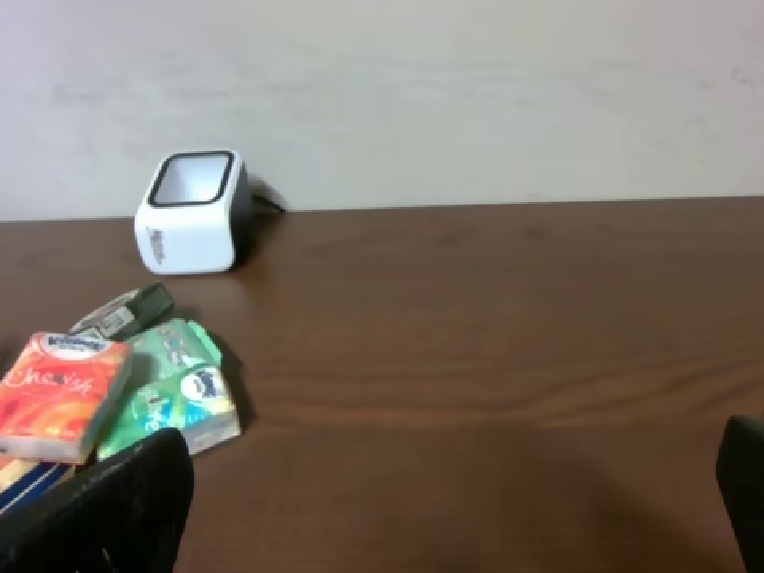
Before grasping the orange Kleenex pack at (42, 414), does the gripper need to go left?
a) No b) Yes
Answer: b) Yes
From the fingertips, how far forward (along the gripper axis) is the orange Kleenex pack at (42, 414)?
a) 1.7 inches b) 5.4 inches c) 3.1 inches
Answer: b) 5.4 inches
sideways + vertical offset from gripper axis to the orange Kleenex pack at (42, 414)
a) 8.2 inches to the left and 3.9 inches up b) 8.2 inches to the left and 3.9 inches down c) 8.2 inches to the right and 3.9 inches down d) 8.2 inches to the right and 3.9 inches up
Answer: b) 8.2 inches to the left and 3.9 inches down
